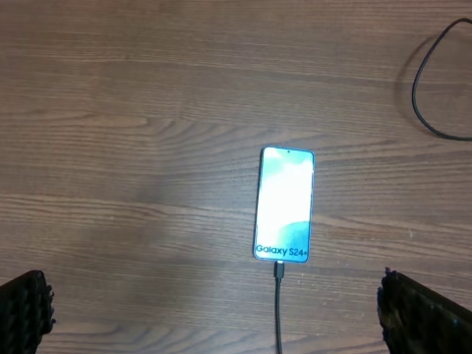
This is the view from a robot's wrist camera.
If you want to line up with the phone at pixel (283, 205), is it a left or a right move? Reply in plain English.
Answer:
Right, no doubt.
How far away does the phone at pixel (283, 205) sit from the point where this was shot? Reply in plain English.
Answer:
Estimated at 0.445 m.
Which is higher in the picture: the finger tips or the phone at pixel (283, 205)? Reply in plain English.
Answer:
In the picture, the phone at pixel (283, 205) appears higher than the finger tips.
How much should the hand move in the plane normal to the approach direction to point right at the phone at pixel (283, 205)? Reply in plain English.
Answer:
Go 0.105 m to the right and 0.158 m down.
